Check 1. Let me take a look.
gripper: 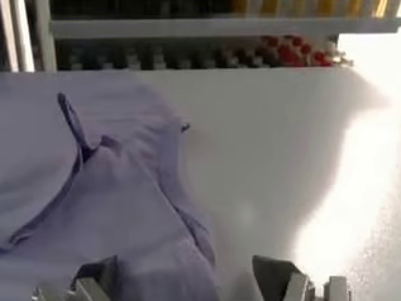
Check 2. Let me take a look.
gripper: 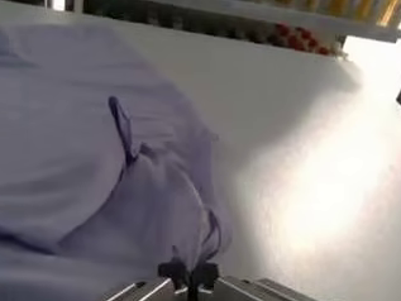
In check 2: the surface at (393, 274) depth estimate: 0.27 m
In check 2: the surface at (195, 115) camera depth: 0.38 m
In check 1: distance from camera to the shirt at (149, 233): 0.25 m
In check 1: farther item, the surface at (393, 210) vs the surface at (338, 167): the surface at (338, 167)
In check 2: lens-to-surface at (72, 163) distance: 0.27 m
